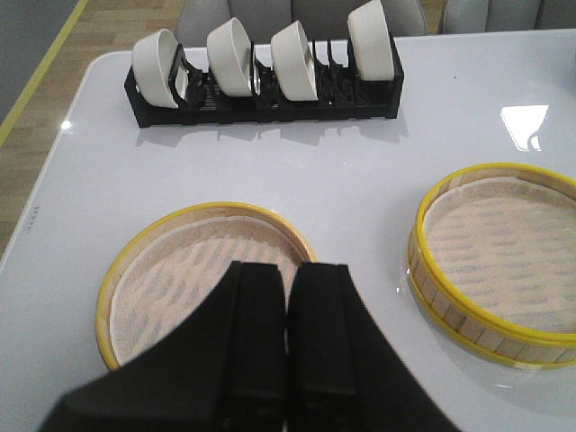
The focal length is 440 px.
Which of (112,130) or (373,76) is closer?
(373,76)

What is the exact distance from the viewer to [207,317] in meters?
0.086

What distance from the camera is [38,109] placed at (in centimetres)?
201.8

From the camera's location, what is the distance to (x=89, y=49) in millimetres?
2346

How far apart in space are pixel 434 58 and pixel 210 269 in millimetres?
551

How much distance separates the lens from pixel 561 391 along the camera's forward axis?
417 mm

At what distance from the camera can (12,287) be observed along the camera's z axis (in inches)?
20.24

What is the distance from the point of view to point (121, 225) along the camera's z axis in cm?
57.0

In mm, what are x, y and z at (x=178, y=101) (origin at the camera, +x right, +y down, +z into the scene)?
(-165, -142, 665)

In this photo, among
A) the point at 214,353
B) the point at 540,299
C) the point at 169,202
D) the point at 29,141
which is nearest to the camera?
the point at 214,353

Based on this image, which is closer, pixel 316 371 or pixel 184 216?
pixel 316 371

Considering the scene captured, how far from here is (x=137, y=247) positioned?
0.484 m

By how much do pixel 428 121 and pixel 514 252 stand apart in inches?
10.38

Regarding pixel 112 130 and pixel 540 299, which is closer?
pixel 540 299

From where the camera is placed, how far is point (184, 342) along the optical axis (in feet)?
0.256

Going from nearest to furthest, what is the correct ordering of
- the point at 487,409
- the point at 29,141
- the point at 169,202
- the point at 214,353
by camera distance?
the point at 214,353
the point at 487,409
the point at 169,202
the point at 29,141

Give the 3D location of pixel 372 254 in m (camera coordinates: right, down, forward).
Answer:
(0.099, 0.070, 0.526)

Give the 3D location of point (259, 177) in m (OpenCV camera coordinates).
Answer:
(-0.041, -0.025, 0.614)

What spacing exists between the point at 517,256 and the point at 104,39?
247.5 cm

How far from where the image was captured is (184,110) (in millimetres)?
670

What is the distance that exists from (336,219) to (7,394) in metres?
0.398

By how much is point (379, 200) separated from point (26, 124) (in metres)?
1.893

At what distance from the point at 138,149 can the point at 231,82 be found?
171 mm
